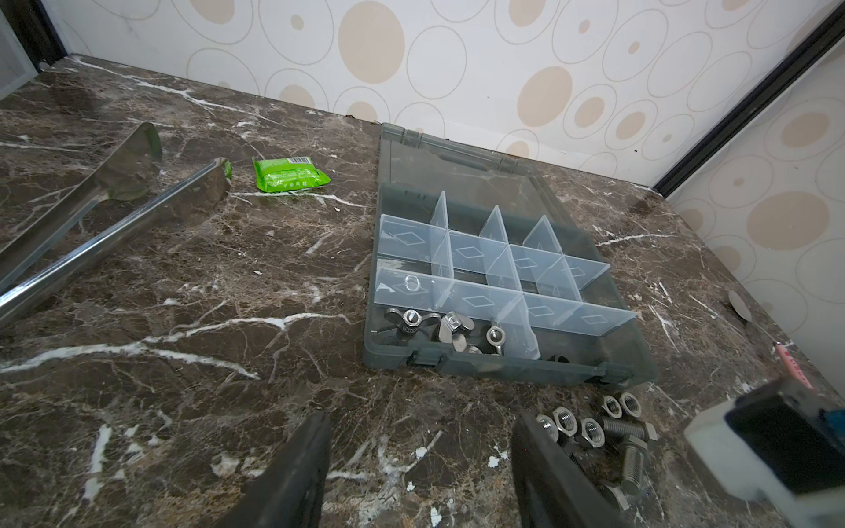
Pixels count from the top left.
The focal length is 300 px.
1. How far laterally do the gripper fingers have to travel to be aligned with the loose silver hex nuts at (593, 432)?
Should be 16.9 cm to the right.
2. how far do the fingers have to go forward to get to the dark grey plastic organiser box at (503, 368)
Around 13.3 cm to go.
3. Distance and direction, both horizontal and vertical, from the gripper's aim to the small green foil packet at (291, 174)?
15.1 cm to the left and 1.7 cm up to line up with the small green foil packet at (291, 174).
4. State the lateral offset of the dark grey plastic organiser box at (503, 368) with respect to the gripper tips.
I'd say 7.6 cm to the right.
5. Would moving the gripper 60 cm in its pointing direction leave it still before the small green foil packet at (291, 174)?
No.
6. how much further forward from fingertips to the loose silver hex nuts at (593, 432)
It's 12.2 cm.
